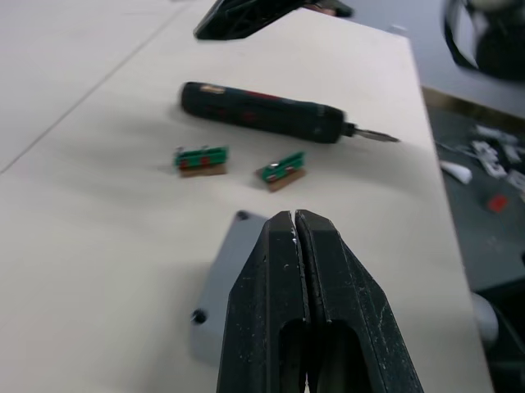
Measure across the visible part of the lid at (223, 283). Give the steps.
Real span ≈ 8.7 cm
Edge pixels: (198, 360), (246, 215)
Span in pixels = √((246 − 198)² + (360 − 215)²) = 153 px
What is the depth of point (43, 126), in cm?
28.7
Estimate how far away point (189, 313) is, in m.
0.202
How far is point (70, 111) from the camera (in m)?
0.306
